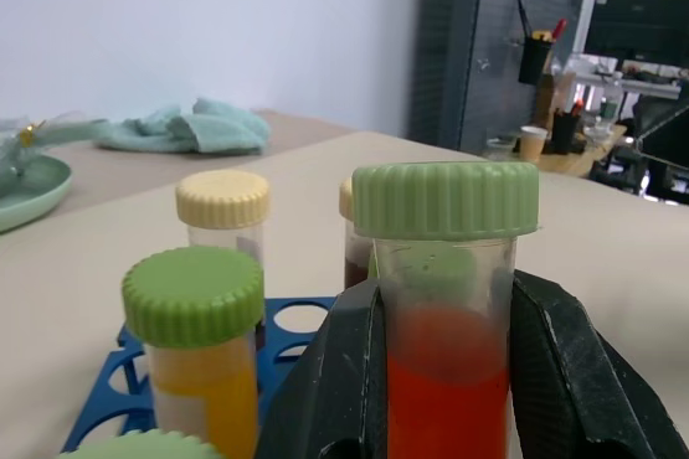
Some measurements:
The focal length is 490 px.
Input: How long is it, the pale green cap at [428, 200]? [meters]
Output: 0.030
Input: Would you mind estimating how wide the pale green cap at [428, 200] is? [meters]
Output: 0.012
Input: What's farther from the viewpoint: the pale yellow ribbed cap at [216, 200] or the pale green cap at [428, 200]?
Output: pale yellow ribbed cap
